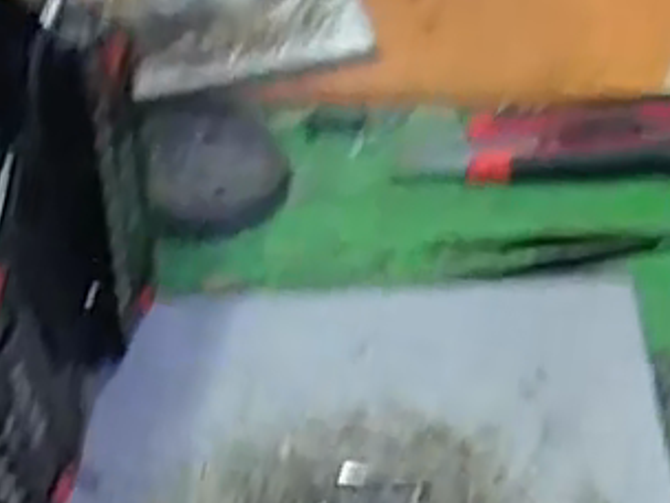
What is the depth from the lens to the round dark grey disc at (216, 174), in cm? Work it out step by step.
Edge pixels: (145, 166), (290, 166)
Real size across the view: about 6.0 cm
Size in the image = 290 - 145 = 145 px
Focal length: about 1360 px
Depth = focal length * real size / size in the image = 1360 * 6.0 / 145 = 56.3 cm
